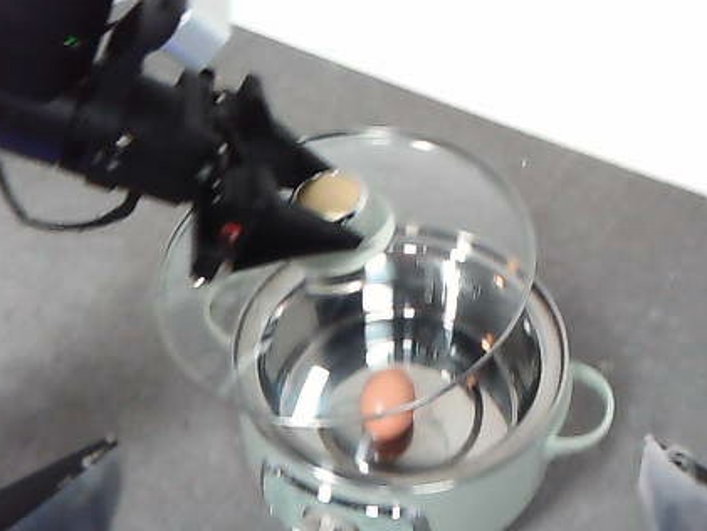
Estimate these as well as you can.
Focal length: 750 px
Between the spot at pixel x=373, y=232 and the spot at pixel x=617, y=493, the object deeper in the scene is the spot at pixel x=617, y=493.
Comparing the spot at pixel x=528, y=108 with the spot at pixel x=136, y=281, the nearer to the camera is the spot at pixel x=136, y=281.
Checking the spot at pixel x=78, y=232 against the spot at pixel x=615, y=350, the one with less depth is the spot at pixel x=615, y=350.
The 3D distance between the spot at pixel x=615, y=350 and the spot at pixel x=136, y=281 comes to 46.7 centimetres.
